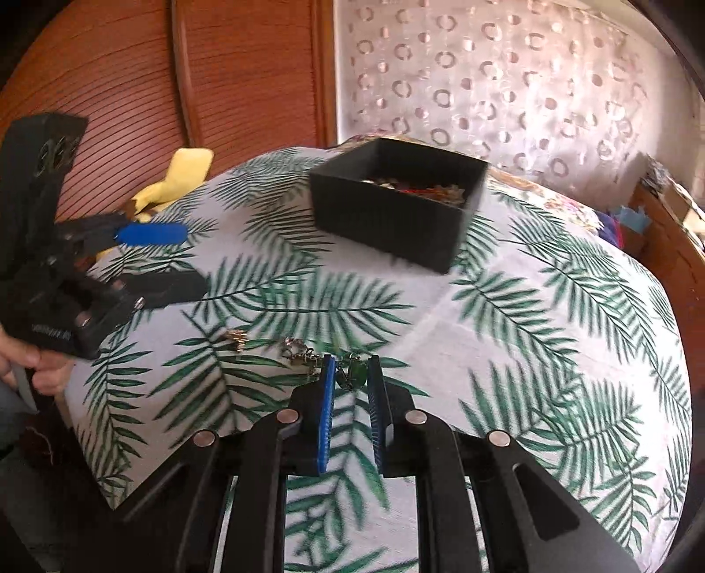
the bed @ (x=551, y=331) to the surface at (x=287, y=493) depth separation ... 5.4 cm
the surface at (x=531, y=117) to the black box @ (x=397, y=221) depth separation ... 105.0 cm
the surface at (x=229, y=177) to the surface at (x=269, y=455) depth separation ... 29.3 cm
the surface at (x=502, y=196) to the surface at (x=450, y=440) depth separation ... 22.4 cm
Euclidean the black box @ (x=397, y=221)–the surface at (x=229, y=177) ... 30.3 cm
